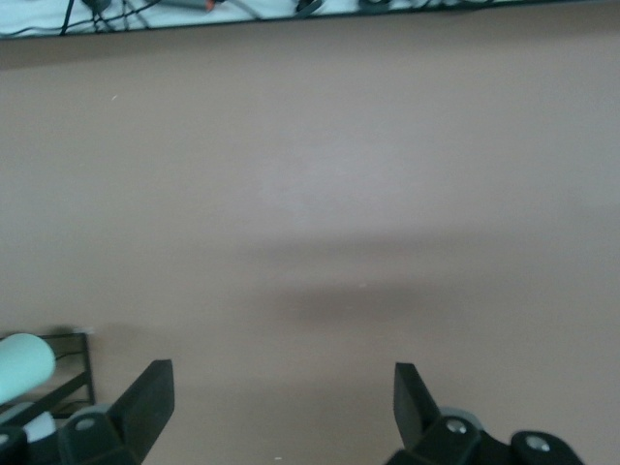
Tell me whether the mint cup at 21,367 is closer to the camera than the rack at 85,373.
Yes.

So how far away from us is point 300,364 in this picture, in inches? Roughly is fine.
22 in.

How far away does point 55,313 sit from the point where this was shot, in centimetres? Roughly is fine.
57 cm.

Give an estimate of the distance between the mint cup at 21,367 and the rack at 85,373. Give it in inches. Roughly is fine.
5 in.

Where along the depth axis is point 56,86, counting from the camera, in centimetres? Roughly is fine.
55 cm.

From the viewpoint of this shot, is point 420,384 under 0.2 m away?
Yes.

